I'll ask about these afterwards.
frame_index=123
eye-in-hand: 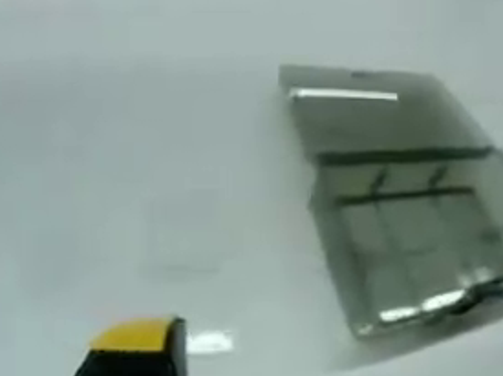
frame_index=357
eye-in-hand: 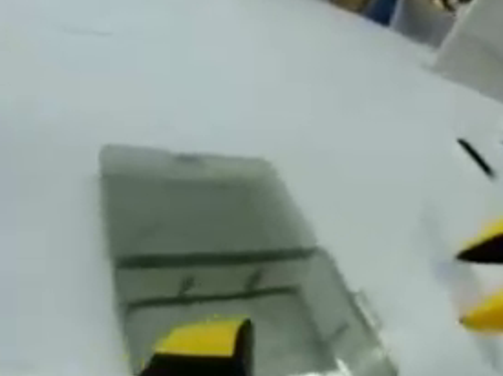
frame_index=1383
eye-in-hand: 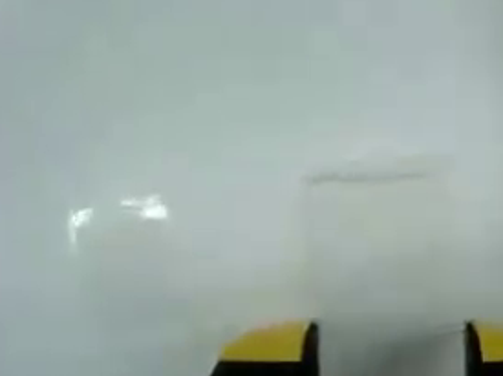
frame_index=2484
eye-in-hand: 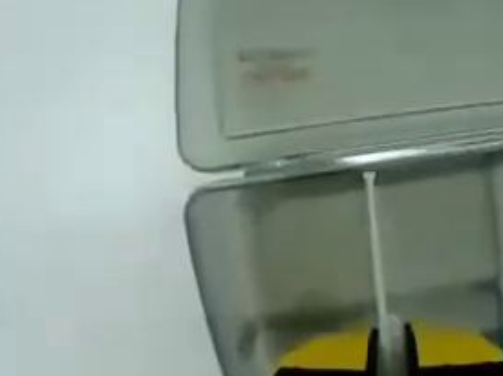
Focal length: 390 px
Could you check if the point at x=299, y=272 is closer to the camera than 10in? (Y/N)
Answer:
Y.
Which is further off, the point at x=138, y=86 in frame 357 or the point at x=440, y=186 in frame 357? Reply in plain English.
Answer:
The point at x=440, y=186 in frame 357 is deeper.
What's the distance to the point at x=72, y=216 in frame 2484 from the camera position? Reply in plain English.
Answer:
6.8in, roughly.
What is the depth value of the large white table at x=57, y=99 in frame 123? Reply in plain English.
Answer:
About 12.7in from the camera.
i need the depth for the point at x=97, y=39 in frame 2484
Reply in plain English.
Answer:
Roughly 6.5in.
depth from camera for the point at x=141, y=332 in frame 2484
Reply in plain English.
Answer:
It's roughly 6.6in from the lens.
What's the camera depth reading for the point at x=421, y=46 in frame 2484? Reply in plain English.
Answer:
4.9in, roughly.
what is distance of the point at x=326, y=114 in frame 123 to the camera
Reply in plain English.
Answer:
It's about 12.1in away.
